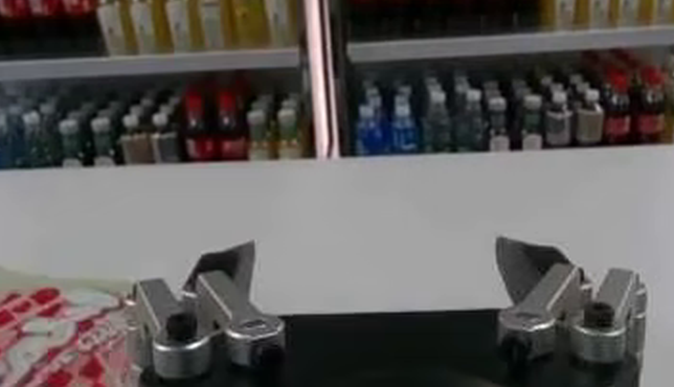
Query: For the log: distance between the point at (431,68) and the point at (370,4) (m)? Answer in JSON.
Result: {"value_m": 0.320}
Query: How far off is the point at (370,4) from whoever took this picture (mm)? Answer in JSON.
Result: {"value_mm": 1357}
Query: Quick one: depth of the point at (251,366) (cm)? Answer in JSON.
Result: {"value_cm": 17.0}
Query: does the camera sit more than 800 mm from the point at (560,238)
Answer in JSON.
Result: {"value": false}
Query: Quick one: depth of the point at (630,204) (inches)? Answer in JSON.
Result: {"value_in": 19.7}
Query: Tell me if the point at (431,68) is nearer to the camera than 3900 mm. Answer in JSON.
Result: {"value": true}
